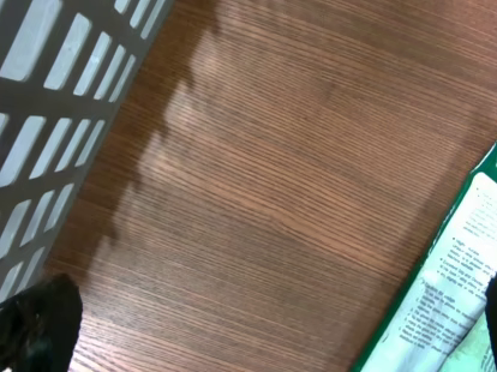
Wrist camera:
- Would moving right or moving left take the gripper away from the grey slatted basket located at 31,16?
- Right.
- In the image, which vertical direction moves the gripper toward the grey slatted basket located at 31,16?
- Up.
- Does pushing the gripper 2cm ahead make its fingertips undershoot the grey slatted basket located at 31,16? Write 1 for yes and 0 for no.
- 1
